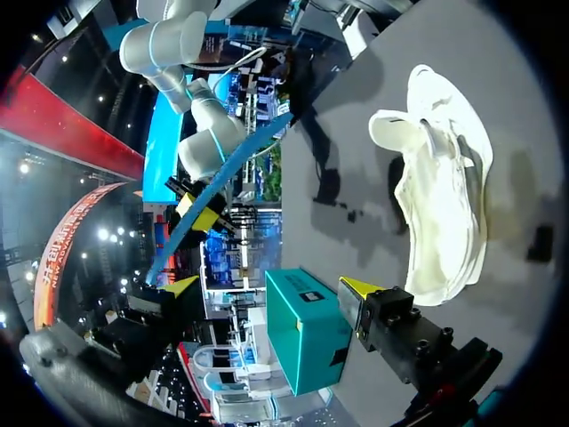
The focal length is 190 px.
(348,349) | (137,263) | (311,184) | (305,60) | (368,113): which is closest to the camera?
(368,113)

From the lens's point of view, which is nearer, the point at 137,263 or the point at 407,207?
the point at 407,207

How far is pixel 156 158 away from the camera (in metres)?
1.981

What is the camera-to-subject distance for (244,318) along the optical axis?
5446 millimetres

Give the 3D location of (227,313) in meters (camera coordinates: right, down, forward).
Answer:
(-1.798, 3.526, 5.769)

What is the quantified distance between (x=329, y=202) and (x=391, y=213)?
0.756 feet

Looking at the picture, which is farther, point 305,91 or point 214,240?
point 214,240

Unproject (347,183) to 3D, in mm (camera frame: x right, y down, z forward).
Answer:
(167, -71, 433)

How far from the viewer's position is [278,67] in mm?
2882

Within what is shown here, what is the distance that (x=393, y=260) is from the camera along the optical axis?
0.945ft

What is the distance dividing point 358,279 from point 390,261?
110 mm

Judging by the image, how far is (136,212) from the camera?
15.666 ft

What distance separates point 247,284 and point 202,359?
311.0 centimetres

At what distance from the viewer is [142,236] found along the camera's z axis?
5.121 metres

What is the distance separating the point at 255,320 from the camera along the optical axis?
465.6cm

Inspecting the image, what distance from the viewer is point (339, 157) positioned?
0.459 meters

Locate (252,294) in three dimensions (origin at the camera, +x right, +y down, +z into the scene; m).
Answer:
(-0.892, 2.738, 5.925)

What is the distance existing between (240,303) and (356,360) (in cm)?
615.2

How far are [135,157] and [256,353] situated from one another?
6245 mm

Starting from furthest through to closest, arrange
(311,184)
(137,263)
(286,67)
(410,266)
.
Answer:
(137,263)
(286,67)
(311,184)
(410,266)

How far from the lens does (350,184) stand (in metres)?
0.420

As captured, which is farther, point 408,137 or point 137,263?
point 137,263

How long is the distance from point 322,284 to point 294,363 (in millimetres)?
307
